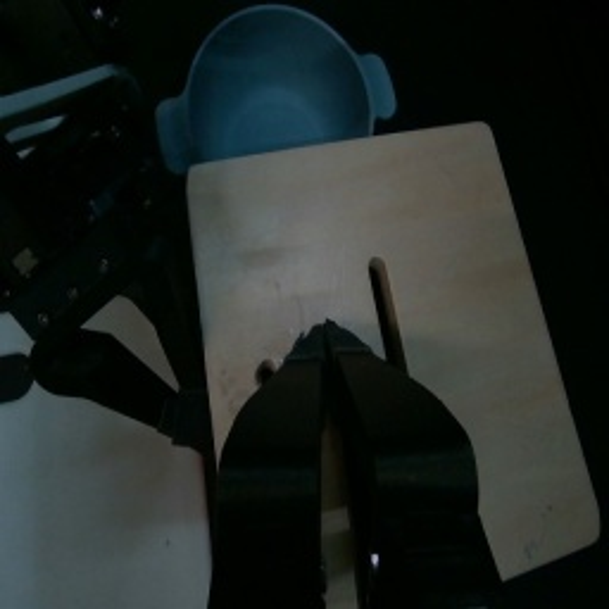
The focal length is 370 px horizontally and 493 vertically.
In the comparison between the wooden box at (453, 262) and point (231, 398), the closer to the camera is point (231, 398).
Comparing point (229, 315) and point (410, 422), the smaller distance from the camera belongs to point (410, 422).
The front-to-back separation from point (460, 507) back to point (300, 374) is 0.03 m.
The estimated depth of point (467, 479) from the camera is 0.07 m.
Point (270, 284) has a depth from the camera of 0.15 m.
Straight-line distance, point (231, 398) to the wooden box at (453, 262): 0.10 m.
